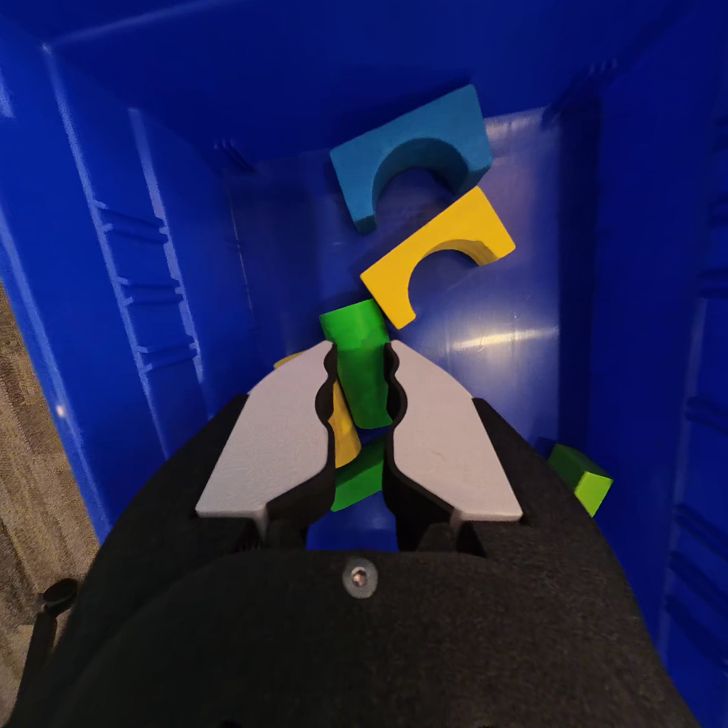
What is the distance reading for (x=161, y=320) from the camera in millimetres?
117

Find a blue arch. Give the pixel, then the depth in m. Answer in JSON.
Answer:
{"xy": [405, 138], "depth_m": 0.122}

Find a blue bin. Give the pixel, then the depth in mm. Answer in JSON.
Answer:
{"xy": [157, 236], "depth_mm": 117}

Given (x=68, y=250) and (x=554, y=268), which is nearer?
(x=68, y=250)

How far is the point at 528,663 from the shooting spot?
4.1 cm

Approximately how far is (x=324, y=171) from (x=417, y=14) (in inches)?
2.92

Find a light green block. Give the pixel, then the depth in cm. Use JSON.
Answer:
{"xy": [583, 484], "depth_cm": 14.9}

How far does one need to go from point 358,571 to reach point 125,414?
0.306 ft

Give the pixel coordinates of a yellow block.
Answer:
[342, 437]

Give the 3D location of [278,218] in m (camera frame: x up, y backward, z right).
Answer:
(0.078, -0.163, -0.046)

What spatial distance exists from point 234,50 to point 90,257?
78 mm

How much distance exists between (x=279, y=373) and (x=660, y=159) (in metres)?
0.162

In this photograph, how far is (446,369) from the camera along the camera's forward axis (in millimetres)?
173

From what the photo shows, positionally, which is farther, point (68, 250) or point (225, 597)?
point (68, 250)

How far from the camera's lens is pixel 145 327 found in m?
0.109

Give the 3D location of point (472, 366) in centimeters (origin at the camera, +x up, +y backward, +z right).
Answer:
(-0.1, -17.1, 6.1)

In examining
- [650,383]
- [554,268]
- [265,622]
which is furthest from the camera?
[554,268]

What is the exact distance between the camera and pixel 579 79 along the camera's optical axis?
12.7cm

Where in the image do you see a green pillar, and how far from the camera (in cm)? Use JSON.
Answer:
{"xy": [360, 374], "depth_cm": 14.5}

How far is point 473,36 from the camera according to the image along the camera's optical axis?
101mm

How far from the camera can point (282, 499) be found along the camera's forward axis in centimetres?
6.5

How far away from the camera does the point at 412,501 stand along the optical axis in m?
0.069

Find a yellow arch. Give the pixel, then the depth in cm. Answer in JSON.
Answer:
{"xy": [417, 247], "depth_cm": 13.1}
